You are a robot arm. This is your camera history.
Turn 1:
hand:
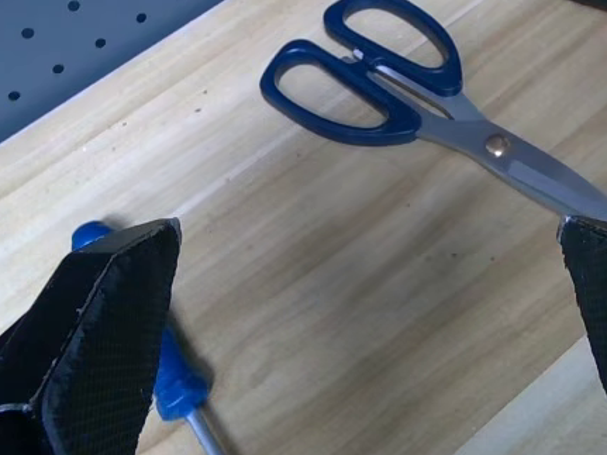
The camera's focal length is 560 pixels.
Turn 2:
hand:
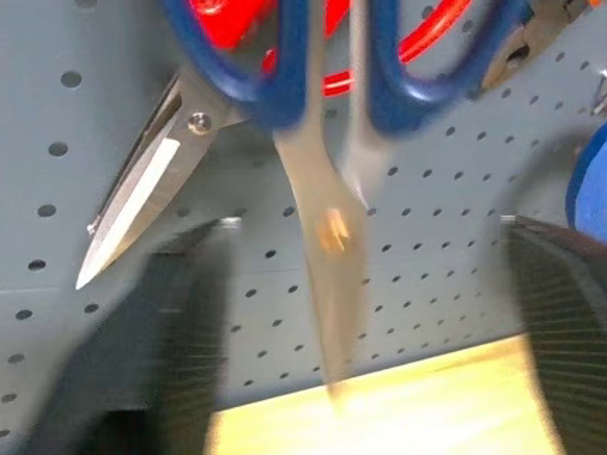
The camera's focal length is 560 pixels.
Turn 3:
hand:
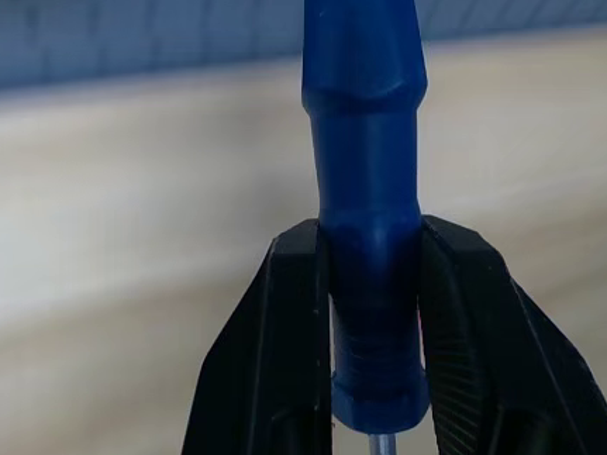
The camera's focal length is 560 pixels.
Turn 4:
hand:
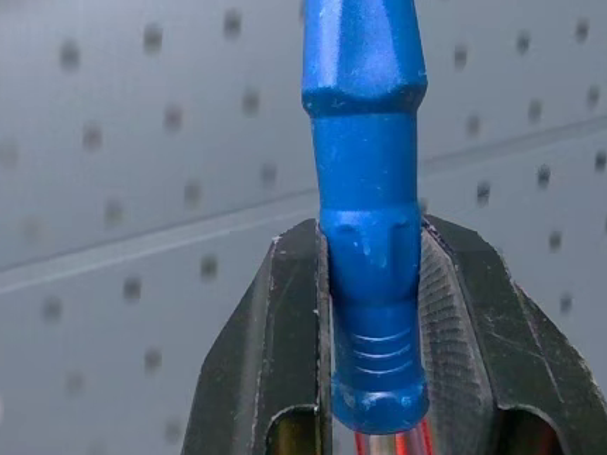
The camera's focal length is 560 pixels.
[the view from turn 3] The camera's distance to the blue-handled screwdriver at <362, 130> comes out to 9 centimeters.
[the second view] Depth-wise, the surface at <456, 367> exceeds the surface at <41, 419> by 34 centimeters.
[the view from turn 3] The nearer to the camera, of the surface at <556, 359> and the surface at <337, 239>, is the surface at <556, 359>.
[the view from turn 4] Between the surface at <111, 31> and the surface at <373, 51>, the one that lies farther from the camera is the surface at <111, 31>.
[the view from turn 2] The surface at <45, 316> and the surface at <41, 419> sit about 17 centimeters from each other.
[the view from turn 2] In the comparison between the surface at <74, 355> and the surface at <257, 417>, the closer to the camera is the surface at <74, 355>.
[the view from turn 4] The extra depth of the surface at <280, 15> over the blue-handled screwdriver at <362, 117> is 10 centimeters.
